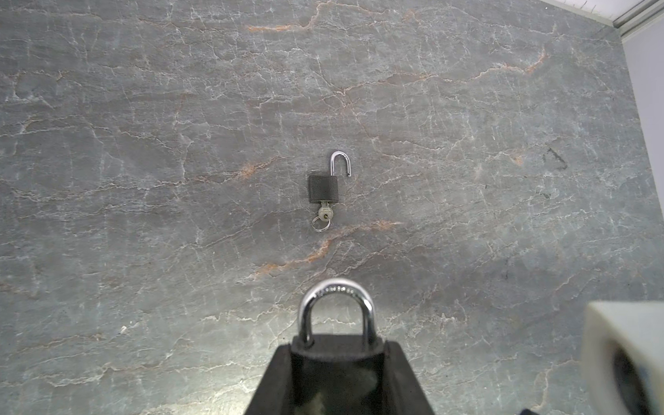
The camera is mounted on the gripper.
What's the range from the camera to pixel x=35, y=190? approx. 235 millimetres
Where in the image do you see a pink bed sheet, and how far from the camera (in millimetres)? I can't see the pink bed sheet here.
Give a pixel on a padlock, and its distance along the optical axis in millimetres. x=337, y=390, 81 millimetres
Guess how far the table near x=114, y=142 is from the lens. approx. 259 millimetres
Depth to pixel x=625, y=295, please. approx. 393 millimetres
